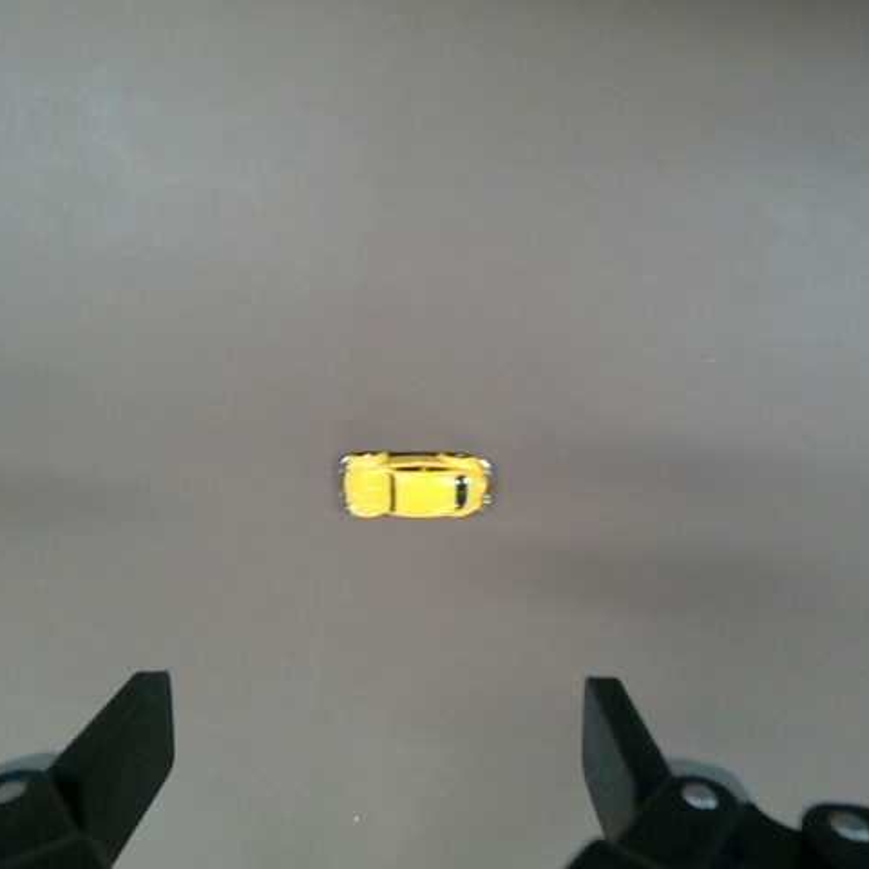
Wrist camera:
**Question:** At which pixel can you see the car, and how far away, in centimetres?
**Answer:** <417, 487>, 50cm

